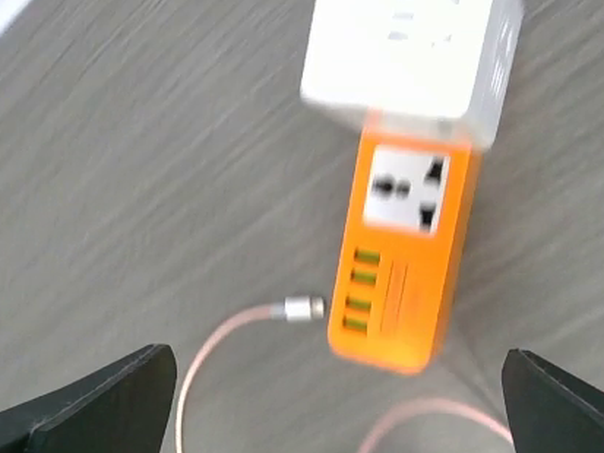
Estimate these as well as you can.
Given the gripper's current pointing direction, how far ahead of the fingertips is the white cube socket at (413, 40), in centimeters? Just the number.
9.5
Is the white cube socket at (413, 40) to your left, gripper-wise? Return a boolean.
false
